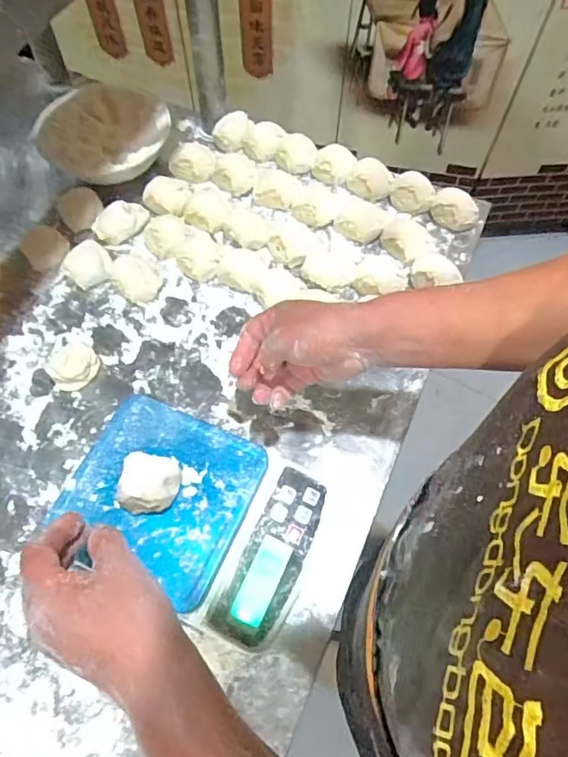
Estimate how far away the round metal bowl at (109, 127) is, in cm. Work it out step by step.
Endpoints: (32, 133), (170, 133)
True size ≈ 16.0 cm
Apparent size = 170 - 32 = 138 px
Focal length ≈ 520 px
Depth = focal length · true size / apparent size = 520 · 16.0 / 138 = 60.3 cm
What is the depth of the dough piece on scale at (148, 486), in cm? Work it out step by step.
Endpoints: (117, 482), (181, 482)
True size ≈ 5.3 cm
Apparent size = 181 - 117 = 64 px
Depth = focal length · true size / apparent size = 520 · 5.3 / 64 = 43.1 cm
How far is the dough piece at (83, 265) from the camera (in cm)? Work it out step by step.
Endpoints: (105, 248), (71, 282)
True size ≈ 5.3 cm
Apparent size = √((105 - 71)² + (282 - 248)²) = 48 px
Depth = focal length · true size / apparent size = 520 · 5.3 / 48 = 57.4 cm
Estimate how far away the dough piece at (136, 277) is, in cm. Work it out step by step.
Endpoints: (112, 264), (158, 293)
True size ≈ 6.1 cm
Apparent size = √((158 - 112)² + (293 - 264)²) = 54 px
Depth = focal length · true size / apparent size = 520 · 6.1 / 54 = 58.7 cm
